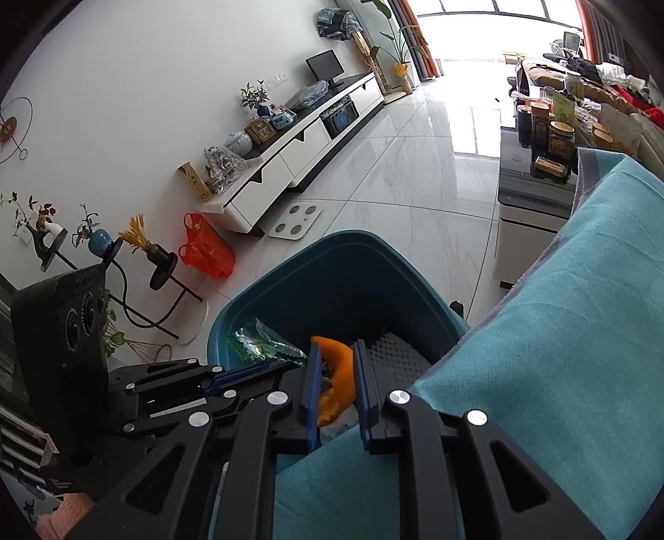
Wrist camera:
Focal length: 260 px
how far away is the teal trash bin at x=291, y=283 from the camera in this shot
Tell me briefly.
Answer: About 25.1 cm from the camera.
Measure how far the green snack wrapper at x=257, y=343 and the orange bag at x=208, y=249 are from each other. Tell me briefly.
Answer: approx 134.3 cm
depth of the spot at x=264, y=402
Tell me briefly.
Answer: 7.3 cm, roughly.
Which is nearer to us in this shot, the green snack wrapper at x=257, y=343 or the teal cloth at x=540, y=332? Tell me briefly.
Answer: The teal cloth, I think.
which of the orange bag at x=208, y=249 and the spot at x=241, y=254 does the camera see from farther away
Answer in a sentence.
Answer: I think the spot at x=241, y=254.
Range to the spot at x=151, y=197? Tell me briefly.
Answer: 113.7 cm, roughly.
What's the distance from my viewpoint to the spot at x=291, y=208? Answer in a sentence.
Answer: That's 153.8 cm.
